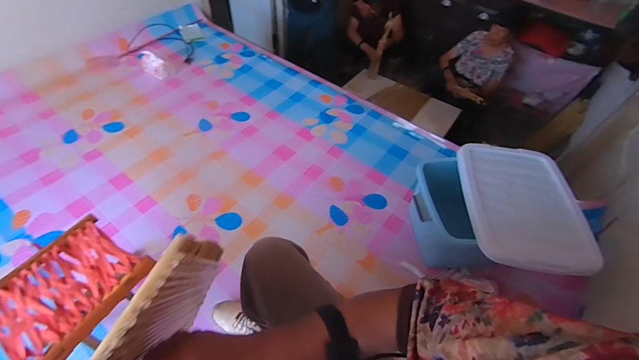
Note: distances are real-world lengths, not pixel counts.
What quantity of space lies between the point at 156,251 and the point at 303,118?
0.802 m

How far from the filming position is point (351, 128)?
129.4cm

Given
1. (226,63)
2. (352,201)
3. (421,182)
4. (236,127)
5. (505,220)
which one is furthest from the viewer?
(226,63)

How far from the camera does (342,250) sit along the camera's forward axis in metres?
0.987

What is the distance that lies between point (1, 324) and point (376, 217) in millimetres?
948

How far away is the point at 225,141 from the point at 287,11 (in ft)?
4.437

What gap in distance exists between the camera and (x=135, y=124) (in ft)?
4.208

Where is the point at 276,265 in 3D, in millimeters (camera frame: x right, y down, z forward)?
(-73, 143, 509)

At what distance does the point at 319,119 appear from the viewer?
1340 mm

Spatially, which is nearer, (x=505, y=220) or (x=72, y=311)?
(x=72, y=311)

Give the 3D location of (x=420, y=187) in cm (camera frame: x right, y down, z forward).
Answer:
(29.9, 2.2, 88.9)

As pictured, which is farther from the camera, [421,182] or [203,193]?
[203,193]

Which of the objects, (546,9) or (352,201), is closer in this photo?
(352,201)

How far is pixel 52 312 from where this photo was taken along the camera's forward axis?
0.610 m

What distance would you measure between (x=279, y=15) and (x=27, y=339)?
89.30 inches

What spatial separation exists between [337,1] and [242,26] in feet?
3.124

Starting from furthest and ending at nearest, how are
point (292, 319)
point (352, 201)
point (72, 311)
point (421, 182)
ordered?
point (352, 201), point (421, 182), point (72, 311), point (292, 319)

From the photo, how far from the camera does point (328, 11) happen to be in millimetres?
2047

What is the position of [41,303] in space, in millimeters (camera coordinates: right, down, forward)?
(-569, 253, 618)

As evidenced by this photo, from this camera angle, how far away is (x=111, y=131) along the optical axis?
124.2cm

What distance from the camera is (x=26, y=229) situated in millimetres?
957

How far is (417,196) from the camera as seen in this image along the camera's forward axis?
2.935 ft

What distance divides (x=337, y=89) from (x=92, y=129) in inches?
42.08
